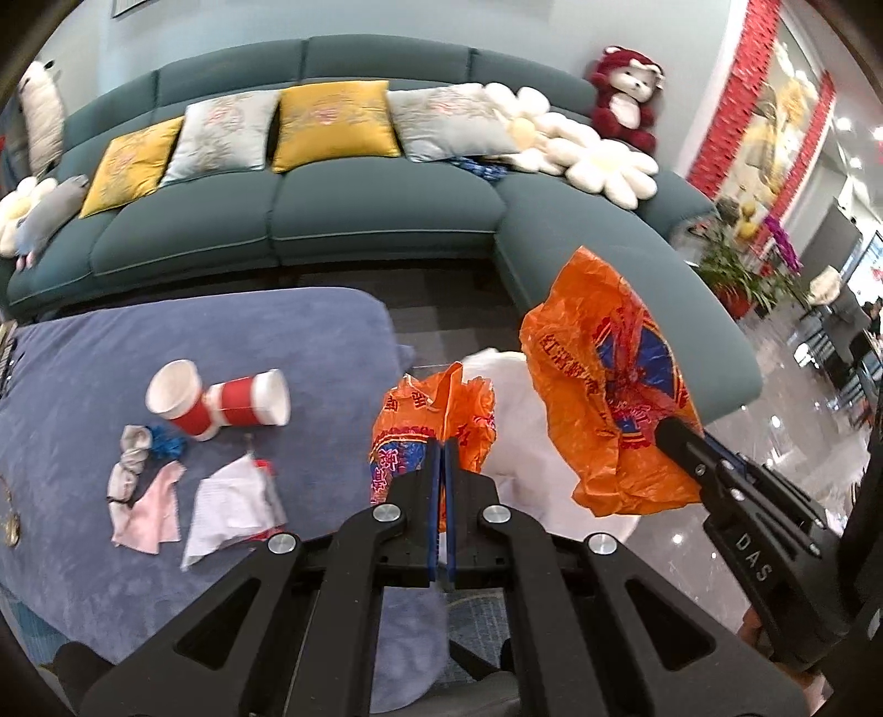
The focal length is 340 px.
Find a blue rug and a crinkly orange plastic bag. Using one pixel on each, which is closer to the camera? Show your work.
Blue rug: at (221, 342), depth: about 43.2 cm
Crinkly orange plastic bag: at (431, 425), depth: about 13.5 cm
Comparison: 13.5 < 43.2
Answer: crinkly orange plastic bag
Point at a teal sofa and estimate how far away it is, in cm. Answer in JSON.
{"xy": [331, 221], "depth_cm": 85.9}
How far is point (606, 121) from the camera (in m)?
1.257
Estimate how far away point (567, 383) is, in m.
0.185
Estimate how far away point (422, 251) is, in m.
1.026
